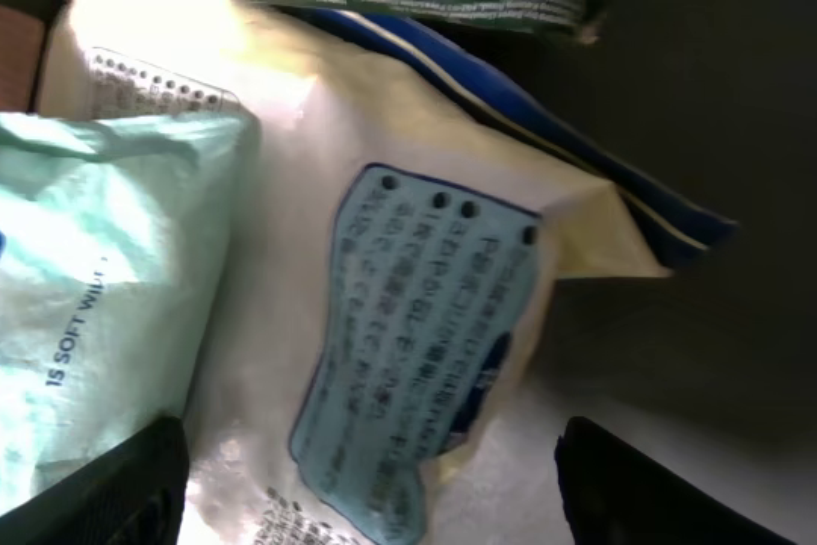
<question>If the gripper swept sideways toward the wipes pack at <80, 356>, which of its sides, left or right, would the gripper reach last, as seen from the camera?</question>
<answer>Left</answer>
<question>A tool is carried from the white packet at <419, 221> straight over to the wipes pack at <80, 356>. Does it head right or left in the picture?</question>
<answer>Left</answer>
